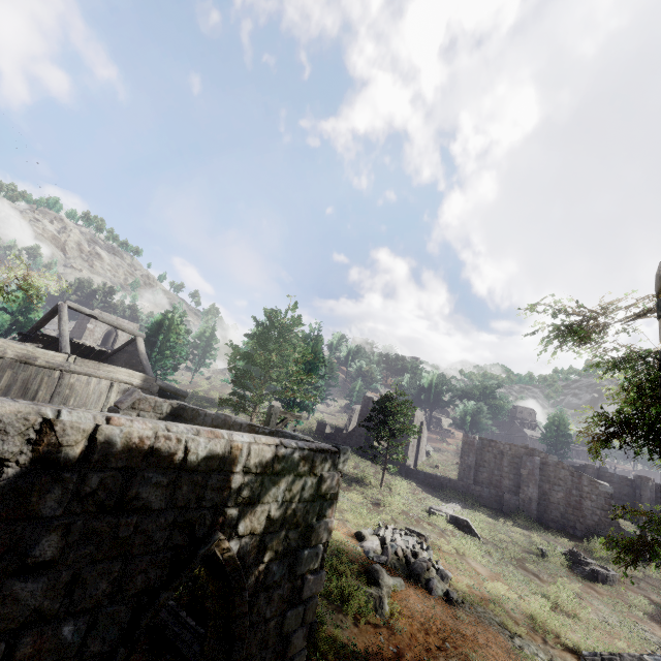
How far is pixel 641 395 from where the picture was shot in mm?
6320

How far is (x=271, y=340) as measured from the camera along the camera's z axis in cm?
2358

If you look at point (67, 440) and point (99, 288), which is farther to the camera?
point (99, 288)

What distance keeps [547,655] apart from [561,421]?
155ft

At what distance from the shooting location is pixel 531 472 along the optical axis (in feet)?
92.8

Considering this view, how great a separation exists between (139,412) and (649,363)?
1136 cm

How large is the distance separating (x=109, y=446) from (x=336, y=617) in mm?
9325

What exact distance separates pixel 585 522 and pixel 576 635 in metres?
16.6

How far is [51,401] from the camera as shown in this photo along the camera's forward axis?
15.9 metres

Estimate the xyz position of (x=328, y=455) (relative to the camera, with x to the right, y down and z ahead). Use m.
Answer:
(-0.03, 2.37, 6.23)

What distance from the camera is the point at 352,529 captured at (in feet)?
52.6

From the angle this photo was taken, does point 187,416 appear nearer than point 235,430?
No

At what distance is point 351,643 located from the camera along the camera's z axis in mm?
8289

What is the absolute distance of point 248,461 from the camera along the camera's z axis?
15.0 ft

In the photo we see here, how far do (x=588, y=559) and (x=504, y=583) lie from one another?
9.92 metres

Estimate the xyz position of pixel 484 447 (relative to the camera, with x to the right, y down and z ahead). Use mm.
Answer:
(14446, 10968, 30922)

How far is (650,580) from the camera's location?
20.0 m

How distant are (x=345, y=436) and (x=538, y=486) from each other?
1814cm

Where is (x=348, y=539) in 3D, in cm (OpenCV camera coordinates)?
(78, 898, 1419)

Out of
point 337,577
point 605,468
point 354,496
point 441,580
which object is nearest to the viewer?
point 337,577

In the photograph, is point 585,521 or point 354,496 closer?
point 354,496

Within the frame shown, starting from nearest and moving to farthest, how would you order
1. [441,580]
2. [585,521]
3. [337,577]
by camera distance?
1. [337,577]
2. [441,580]
3. [585,521]

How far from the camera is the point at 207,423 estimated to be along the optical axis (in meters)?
8.73
